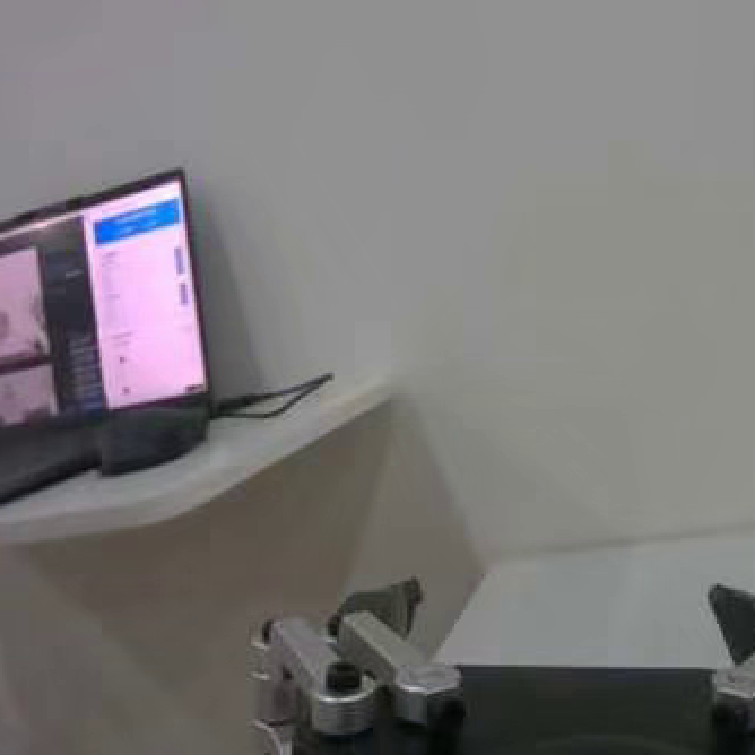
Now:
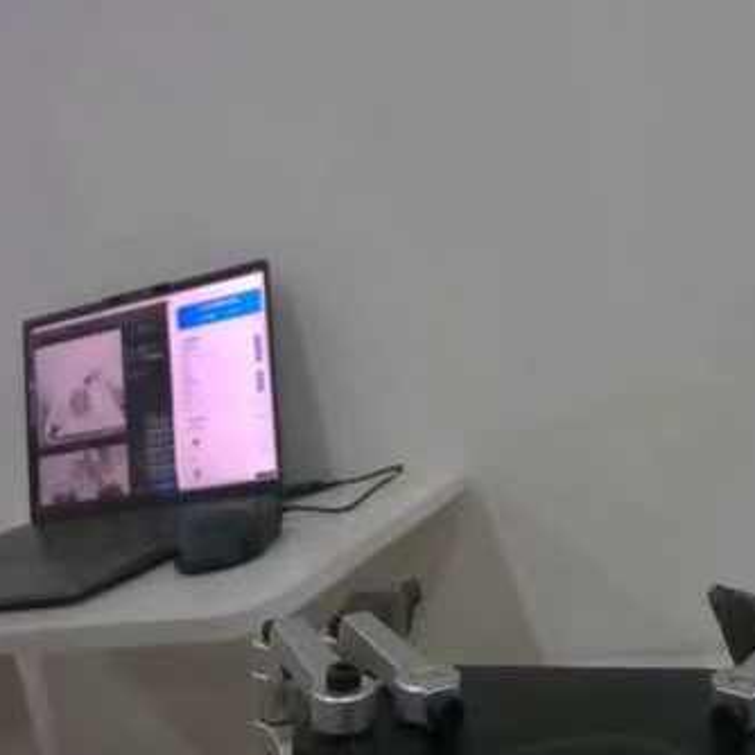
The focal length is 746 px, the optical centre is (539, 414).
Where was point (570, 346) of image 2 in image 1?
[494, 247]
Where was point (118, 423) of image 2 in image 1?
[40, 344]
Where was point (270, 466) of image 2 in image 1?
[198, 380]
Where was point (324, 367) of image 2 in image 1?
[249, 278]
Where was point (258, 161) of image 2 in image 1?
[166, 64]
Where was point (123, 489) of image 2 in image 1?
[50, 411]
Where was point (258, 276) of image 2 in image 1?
[175, 186]
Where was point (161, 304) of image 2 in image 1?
[76, 219]
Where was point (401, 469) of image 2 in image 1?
[330, 376]
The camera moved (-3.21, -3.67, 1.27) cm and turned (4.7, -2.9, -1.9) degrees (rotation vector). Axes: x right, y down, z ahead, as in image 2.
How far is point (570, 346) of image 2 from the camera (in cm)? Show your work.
Same point in image 1: (494, 247)
Lens distortion: small
Without the rotation = (494, 247) rotated by (-4.7, 2.9, 1.9) degrees = (537, 310)
Parallax in y = 310 - 346 = -36 px
Pixels from centre = 310 - 414 = -104 px
Depth = (focal length * move down - pixels from centre * move ahead) / parallax = (746 * (-3.67) - (-104) * 1.27) / (-36) = (-2737.82 - (-132.08)) / (-36) = -2605.74 / (-36) = 72.4 cm
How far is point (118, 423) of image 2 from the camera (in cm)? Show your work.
Same point in image 1: (40, 344)
Lens distortion: small
Without the rotation = (40, 344) rotated by (-4.7, 2.9, 1.9) degrees = (97, 391)
Parallax in y = 391 - 423 = -32 px
Pixels from centre = 391 - 414 = -23 px
Depth = (focal length * move down - pixels from centre * move ahead) / parallax = (746 * (-3.67) - (-23) * 1.27) / (-32) = (-2737.82 - (-29.21)) / (-32) = -2708.61 / (-32) = 84.6 cm
